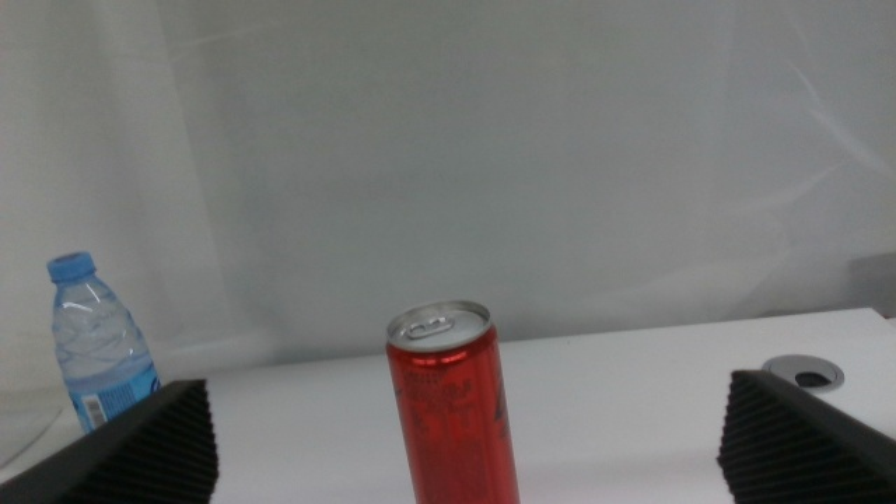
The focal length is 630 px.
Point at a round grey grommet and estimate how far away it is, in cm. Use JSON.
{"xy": [801, 370], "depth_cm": 48.7}
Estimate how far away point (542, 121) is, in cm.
54.9
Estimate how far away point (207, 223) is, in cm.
59.3
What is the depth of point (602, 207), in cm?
57.6
